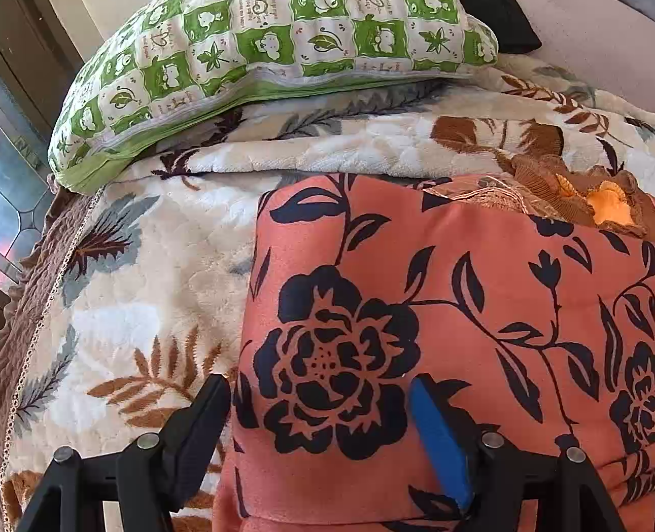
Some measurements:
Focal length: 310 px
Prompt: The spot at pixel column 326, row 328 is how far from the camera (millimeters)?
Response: 122 mm

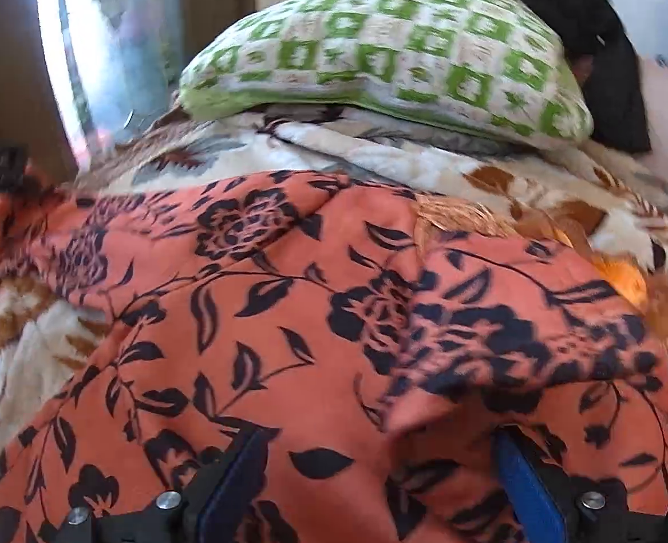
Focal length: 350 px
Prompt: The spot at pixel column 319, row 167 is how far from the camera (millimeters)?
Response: 317 mm

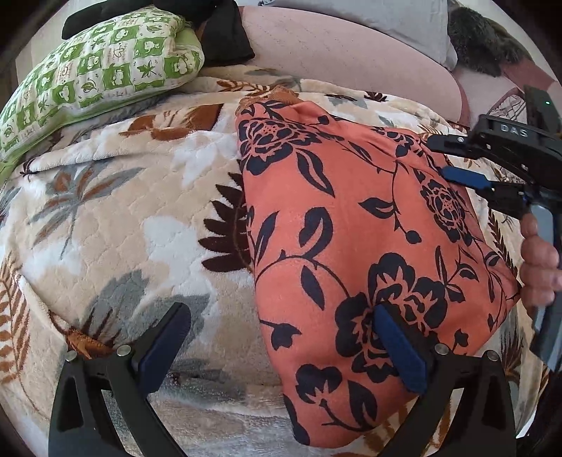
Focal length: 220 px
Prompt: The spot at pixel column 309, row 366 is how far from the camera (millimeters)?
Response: 78 mm

